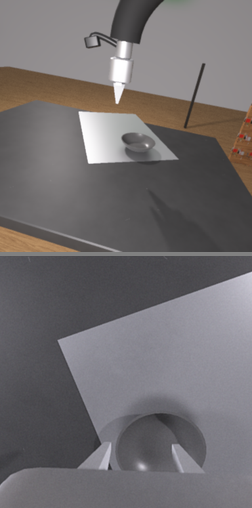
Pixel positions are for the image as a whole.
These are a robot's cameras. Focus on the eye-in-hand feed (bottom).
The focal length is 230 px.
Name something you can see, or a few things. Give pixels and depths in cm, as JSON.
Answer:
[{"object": "bowl", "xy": [156, 441], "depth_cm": 29.8}]

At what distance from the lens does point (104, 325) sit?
268mm

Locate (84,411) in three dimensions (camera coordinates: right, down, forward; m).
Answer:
(-0.052, 0.038, 0.300)

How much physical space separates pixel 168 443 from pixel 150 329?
0.477 feet

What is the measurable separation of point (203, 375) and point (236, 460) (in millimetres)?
127

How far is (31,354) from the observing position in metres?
0.286

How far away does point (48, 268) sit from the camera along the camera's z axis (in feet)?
0.848

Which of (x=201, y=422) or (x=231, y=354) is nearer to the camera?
(x=231, y=354)

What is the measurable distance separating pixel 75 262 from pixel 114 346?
9.6 cm

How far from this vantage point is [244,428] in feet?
0.944

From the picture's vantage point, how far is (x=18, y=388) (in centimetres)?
29.9

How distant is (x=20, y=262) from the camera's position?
25.9 cm

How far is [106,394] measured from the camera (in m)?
0.290

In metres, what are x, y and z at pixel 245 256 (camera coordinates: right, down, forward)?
(0.122, -0.127, 0.239)

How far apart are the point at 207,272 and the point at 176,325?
0.061 m

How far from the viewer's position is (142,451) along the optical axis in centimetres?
30.4
